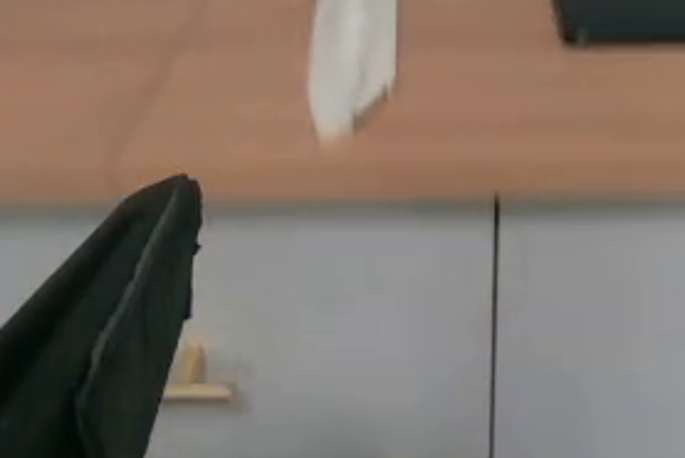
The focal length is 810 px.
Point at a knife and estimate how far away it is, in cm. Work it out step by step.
Position in the image: (352, 16)
Edges: (312, 16), (396, 16)
Size in the image = 396 - 312 = 84 px
Real size ≈ 4.2 cm
Distance from the camera = focal length × real size / size in the image = 810 × 4.2 / 84 = 40.5 cm
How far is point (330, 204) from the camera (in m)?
0.348
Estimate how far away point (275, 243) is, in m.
0.364
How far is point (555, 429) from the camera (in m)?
0.478
